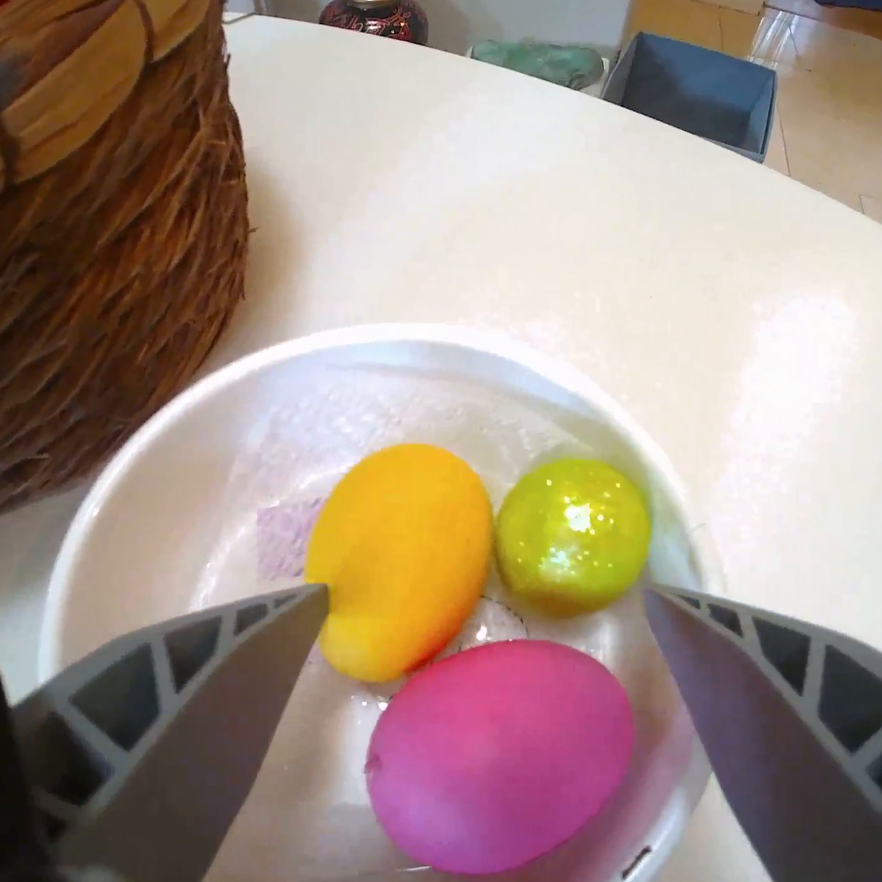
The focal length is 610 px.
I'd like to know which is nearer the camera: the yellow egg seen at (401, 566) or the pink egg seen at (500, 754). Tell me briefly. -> The pink egg, I think.
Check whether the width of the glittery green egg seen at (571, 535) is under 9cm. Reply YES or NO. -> YES.
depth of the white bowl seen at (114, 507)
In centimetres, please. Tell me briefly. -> It's 12.9cm away.
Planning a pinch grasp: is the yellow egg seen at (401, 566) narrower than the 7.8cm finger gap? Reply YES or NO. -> YES.
